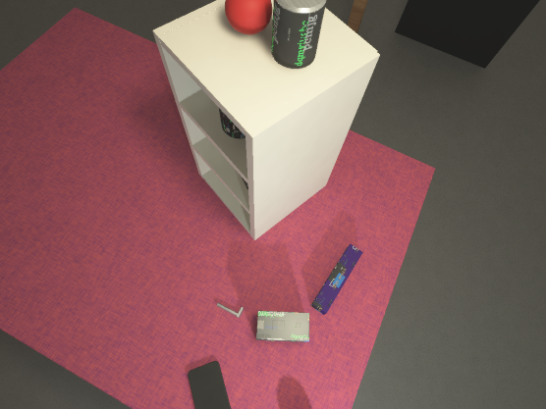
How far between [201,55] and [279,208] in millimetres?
438

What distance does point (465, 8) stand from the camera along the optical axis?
1951 millimetres

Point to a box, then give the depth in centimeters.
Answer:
(283, 326), 81.7 centimeters

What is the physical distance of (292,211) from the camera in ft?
3.31

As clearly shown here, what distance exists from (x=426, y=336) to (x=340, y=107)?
51.83 inches

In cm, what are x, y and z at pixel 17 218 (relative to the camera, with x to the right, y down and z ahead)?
(-70.0, 3.7, 97.1)

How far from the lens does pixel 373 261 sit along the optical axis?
0.96m

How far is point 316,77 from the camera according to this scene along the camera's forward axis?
21.73 inches

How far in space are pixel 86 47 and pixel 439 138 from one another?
1794mm

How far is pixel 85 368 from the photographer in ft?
2.74

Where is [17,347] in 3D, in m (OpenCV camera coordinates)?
(-1.046, 0.586, 1.464)

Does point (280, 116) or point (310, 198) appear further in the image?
point (310, 198)

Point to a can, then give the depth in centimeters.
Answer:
[297, 21], 47.0 centimeters

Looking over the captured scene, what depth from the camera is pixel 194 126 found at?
82.0 cm

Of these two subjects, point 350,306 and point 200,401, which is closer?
point 200,401

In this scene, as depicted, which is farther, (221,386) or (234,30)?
(221,386)

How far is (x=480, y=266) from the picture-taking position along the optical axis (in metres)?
1.68

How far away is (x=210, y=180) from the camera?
1019 mm

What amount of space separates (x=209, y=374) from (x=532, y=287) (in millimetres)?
1633
